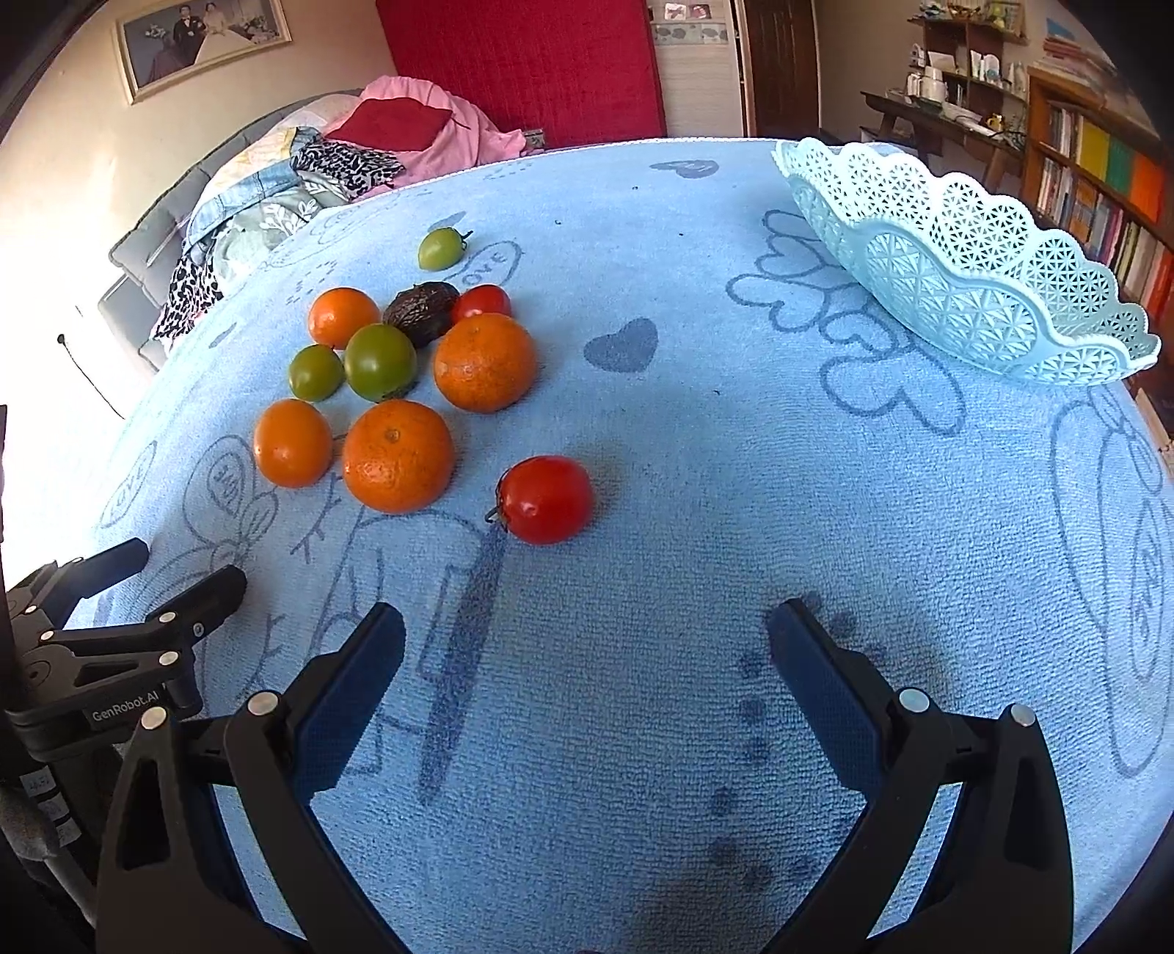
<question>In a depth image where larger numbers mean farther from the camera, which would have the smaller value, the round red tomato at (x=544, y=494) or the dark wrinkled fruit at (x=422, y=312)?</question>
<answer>the round red tomato</answer>
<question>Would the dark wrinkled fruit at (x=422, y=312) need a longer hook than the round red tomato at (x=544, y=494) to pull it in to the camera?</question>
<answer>yes</answer>
